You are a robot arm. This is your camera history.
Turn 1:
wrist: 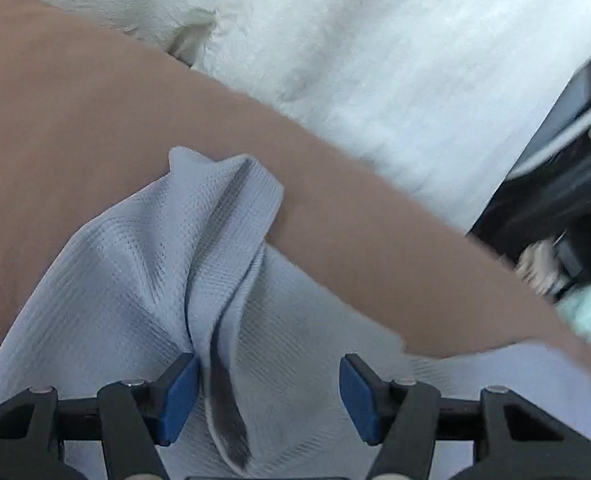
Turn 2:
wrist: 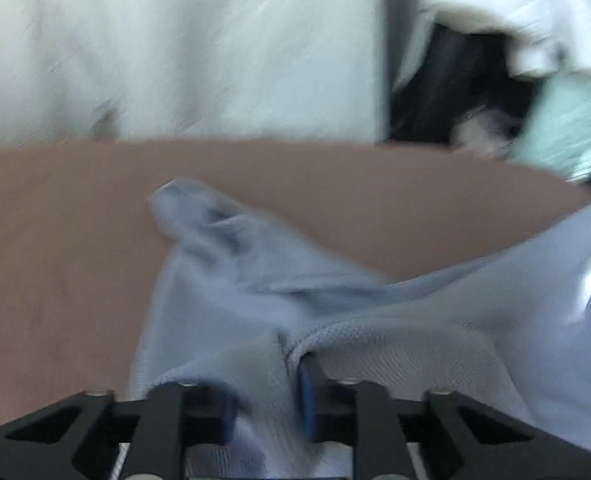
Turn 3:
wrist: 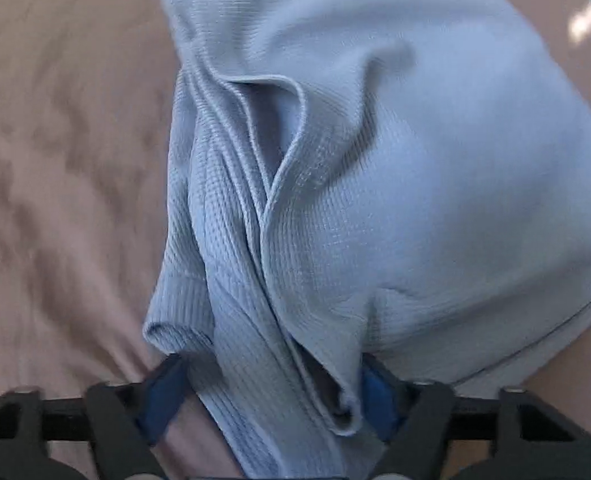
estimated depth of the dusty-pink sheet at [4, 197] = 18.3 centimeters
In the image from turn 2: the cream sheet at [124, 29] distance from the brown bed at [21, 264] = 37.2 centimeters
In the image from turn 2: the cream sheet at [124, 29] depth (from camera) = 52.0 centimeters
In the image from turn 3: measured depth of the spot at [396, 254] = 16.4 centimeters
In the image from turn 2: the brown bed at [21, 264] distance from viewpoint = 33.4 centimeters
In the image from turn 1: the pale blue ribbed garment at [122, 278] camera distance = 15.5 centimeters
